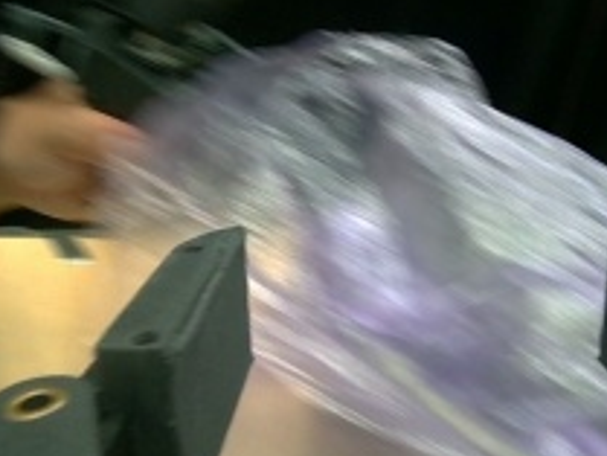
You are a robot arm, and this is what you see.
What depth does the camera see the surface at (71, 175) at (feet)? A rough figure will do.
The depth is 1 ft.
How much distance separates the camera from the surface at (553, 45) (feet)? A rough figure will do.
Roughly 5 ft from the viewpoint.
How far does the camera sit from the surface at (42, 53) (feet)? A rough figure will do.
Roughly 1 ft.
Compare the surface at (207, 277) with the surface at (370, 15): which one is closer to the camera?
The surface at (207, 277) is nearer.
